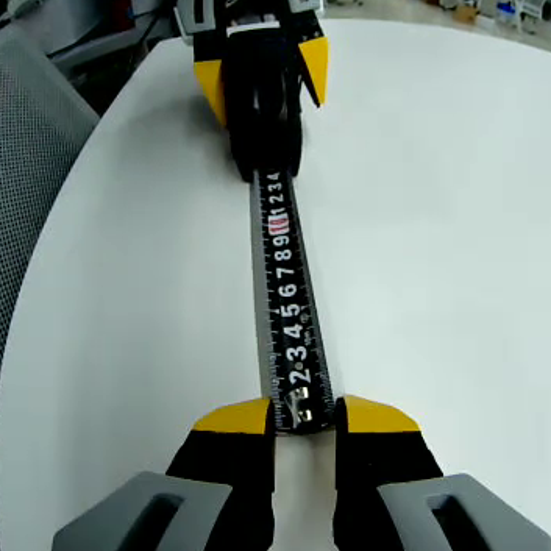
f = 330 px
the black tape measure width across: 2.2 cm
